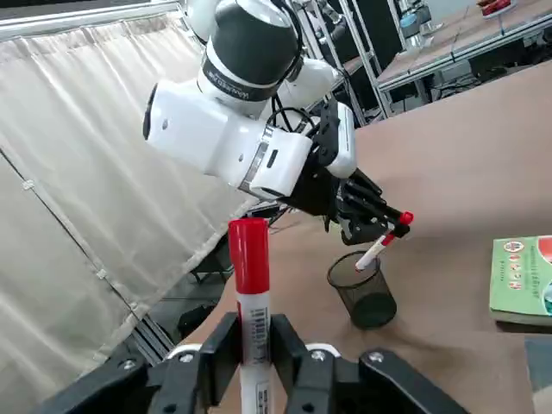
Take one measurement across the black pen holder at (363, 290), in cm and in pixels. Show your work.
Actual size ≈ 12.8 cm
Opposite edges: (345, 254), (381, 326)
Size in pixels = sqrt((381 - 345)^2 + (326 - 254)^2) = 80 px
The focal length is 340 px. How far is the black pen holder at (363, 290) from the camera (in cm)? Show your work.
Distance = focal length * actual size / size in pixels = 340 * 12.8 / 80 = 54.4 cm
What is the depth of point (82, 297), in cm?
118.9
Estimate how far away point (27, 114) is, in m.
1.164
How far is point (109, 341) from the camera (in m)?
1.235
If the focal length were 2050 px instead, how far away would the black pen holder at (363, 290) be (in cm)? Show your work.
Distance = focal length * actual size / size in pixels = 2050 * 12.8 / 80 = 328.0 cm
